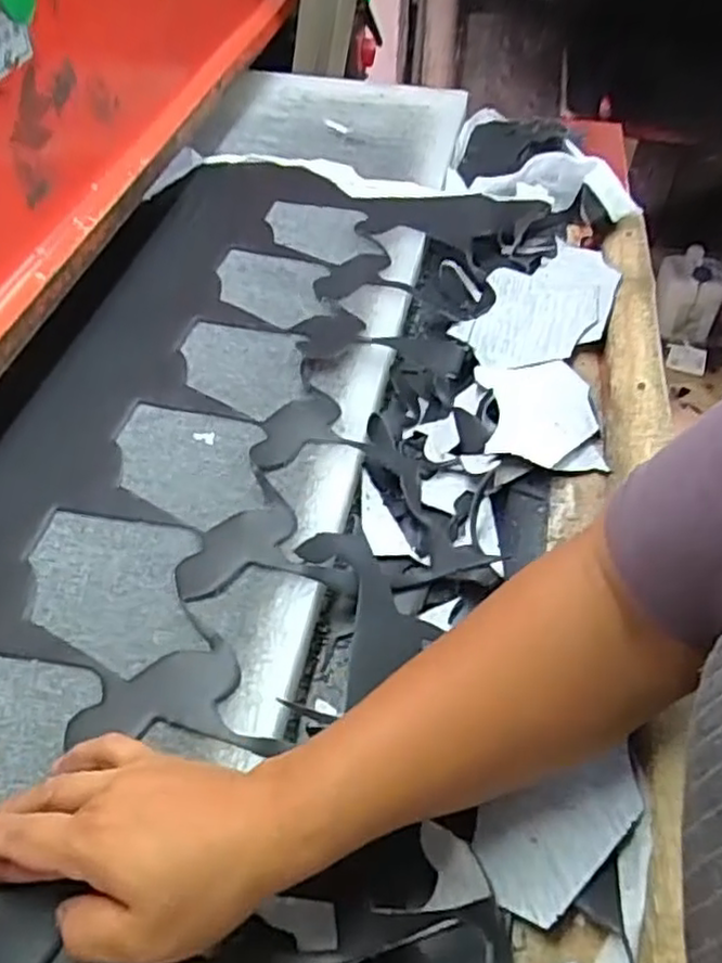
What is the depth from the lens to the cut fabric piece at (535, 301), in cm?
67.5
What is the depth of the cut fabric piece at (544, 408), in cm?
59.1
